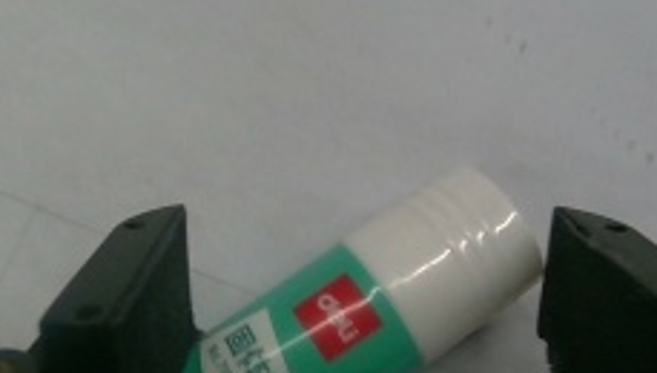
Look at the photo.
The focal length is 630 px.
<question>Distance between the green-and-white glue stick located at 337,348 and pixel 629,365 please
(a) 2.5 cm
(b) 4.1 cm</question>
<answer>b</answer>
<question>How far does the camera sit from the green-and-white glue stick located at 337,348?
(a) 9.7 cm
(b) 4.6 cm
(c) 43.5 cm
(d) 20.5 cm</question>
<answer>a</answer>
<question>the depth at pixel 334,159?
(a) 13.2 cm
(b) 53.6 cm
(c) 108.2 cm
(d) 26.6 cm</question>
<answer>a</answer>
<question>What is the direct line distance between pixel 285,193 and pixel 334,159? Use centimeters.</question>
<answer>1.3 cm</answer>
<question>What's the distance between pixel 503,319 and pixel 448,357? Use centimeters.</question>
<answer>1.3 cm</answer>
